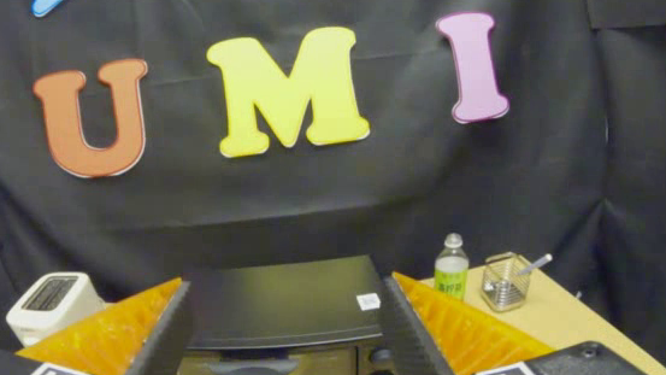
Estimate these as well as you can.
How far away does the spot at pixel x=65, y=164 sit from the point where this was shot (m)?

0.783 metres

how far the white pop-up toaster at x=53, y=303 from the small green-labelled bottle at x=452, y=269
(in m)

0.708 metres

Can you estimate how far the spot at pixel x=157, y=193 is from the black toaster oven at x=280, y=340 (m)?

0.565 metres

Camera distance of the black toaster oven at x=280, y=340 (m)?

0.444 metres

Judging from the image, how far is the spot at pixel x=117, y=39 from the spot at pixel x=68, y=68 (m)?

0.157 metres

